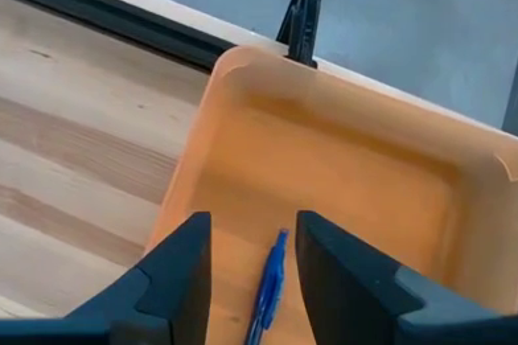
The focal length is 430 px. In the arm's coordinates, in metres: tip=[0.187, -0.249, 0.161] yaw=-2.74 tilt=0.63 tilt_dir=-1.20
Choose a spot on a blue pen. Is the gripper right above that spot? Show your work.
Blue pen: at (264, 300)
Going straight down, the gripper lands at: (228, 256)
Offset right in the picture ≈ 0.022 m
Offset up in the picture ≈ -0.027 m
Picture right, in the arm's axes = (cos(yaw), sin(yaw)) = (cos(-2.74), sin(-2.74)) = (-0.920, -0.391)
Picture up, in the arm's axes = (-sin(yaw), cos(yaw)) = (0.391, -0.920)
Move = offset right · picture right + offset up · picture up = 0.022 · (-0.920, -0.391) + (-0.027) · (0.391, -0.920) = (-0.031, 0.016) m
New position = tip + move = (0.187, -0.249) + (-0.031, 0.016) = (0.156, -0.233) m
Distance to move = √((-0.031)² + 0.016²) = 0.035 m
Lined up (within 0.02 m)? 0.035 ≥ 0.02, so no
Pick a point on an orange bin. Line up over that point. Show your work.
Orange bin: at (356, 181)
Going straight down, the gripper lands at: (228, 256)
Offset right in the picture ≈ 0.087 m
Offset up in the picture ≈ 0.050 m
Picture right, in the arm's axes = (cos(yaw), sin(yaw)) = (cos(-2.74), sin(-2.74)) = (-0.920, -0.391)
Picture up, in the arm's axes = (-sin(yaw), cos(yaw)) = (0.391, -0.920)
Move = offset right · picture right + offset up · picture up = 0.087 · (-0.920, -0.391) + 0.050 · (0.391, -0.920) = (-0.060, -0.080) m
New position = tip + move = (0.187, -0.249) + (-0.060, -0.080) = (0.127, -0.329) m
Distance to move = √((-0.060)² + (-0.080)²) = 0.100 m
Lined up to begin with (within 0.02 m)? 0.100 ≥ 0.02, so no
